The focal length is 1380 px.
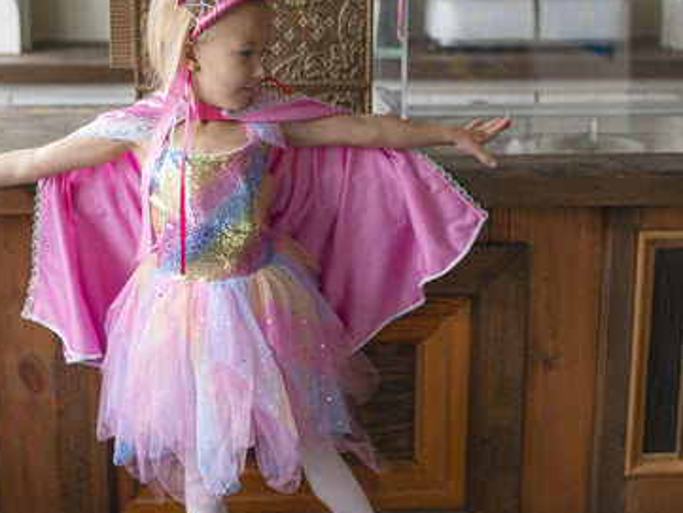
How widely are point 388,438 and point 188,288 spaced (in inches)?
19.8

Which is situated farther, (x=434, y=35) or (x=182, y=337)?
(x=434, y=35)

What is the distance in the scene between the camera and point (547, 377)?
7.20 ft

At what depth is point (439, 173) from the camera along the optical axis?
6.50 feet

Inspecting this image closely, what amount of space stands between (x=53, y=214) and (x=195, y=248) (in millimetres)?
242

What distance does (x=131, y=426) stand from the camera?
6.14ft

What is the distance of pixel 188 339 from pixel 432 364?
480 millimetres

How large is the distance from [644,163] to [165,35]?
77cm

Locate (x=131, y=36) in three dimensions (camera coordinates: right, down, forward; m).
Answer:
(-0.34, -0.35, 2.20)

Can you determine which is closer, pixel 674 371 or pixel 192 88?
pixel 192 88

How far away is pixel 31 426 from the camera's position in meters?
2.15

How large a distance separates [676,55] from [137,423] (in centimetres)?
136

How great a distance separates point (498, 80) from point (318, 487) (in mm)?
922

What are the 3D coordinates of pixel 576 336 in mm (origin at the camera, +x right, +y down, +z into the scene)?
(369, 125, 2175)

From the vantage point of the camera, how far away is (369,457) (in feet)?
6.70

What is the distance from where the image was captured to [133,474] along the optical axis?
1978 mm

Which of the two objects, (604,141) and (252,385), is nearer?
(252,385)

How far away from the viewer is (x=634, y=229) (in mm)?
2112

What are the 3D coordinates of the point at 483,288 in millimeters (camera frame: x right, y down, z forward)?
(218, 49, 2126)

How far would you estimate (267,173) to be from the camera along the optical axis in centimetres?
192

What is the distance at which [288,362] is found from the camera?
1.86 metres
